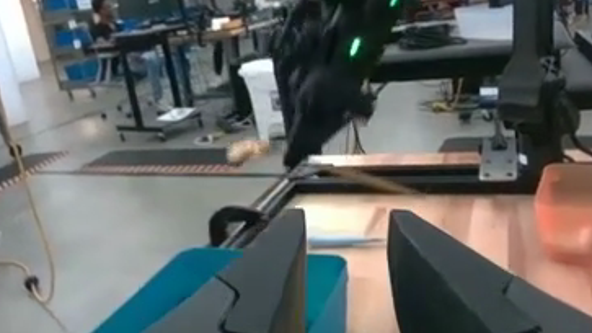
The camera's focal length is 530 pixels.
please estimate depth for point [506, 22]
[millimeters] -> Point [506, 22] lies at roughly 1066 millimeters from the camera.
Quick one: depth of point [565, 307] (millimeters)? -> Measured from the camera, point [565, 307] is 66 millimeters away.
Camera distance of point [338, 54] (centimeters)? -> The range from the camera to point [338, 54] is 49.6 centimeters.
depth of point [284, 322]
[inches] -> Point [284, 322] sits 2.8 inches from the camera.
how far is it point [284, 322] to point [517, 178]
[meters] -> Measured point to point, point [284, 322] and point [517, 178] are 0.721 meters apart.
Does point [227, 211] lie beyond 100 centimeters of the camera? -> no
